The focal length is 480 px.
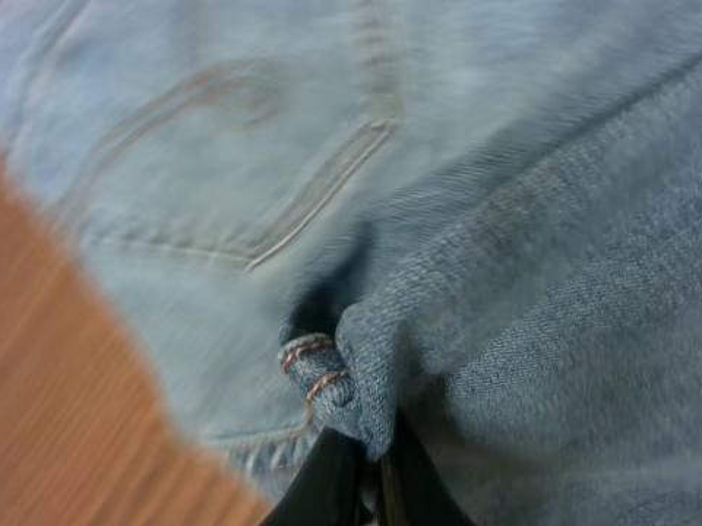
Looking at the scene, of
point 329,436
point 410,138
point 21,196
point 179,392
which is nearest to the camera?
point 329,436

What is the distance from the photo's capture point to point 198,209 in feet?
0.574

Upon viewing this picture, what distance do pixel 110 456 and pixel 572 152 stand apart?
192 mm

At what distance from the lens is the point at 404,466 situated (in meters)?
0.068

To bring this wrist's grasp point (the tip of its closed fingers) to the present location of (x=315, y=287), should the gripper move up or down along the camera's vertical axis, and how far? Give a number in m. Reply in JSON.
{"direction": "up", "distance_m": 0.027}

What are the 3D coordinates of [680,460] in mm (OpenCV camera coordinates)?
(82, 49, 114)

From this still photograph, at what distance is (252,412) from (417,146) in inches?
4.02

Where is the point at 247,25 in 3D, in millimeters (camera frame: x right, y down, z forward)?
(-38, -87, 174)

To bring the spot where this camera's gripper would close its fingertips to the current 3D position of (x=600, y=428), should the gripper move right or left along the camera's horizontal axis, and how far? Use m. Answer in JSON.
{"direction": "right", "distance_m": 0.061}

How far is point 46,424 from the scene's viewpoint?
19.9 cm

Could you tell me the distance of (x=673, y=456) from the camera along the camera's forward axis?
115mm

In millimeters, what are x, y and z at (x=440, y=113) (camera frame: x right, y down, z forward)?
(29, -48, 150)

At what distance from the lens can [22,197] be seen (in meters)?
0.233

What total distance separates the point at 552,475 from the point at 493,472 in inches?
0.59

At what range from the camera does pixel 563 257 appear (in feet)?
0.404

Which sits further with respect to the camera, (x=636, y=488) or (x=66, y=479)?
(x=66, y=479)

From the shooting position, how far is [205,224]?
17.2cm

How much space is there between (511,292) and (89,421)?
0.553 feet

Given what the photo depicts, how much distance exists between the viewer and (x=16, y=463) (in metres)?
0.202

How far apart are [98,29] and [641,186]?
0.202 meters

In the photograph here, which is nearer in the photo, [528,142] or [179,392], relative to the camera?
[528,142]

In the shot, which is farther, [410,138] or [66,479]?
[66,479]

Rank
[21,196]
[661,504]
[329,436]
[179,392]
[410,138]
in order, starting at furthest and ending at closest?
1. [21,196]
2. [179,392]
3. [410,138]
4. [661,504]
5. [329,436]

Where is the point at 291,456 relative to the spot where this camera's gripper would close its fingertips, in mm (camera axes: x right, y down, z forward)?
(-21, 26, 54)

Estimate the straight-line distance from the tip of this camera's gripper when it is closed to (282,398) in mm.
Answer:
62

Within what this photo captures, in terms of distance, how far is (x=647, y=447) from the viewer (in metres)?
0.117
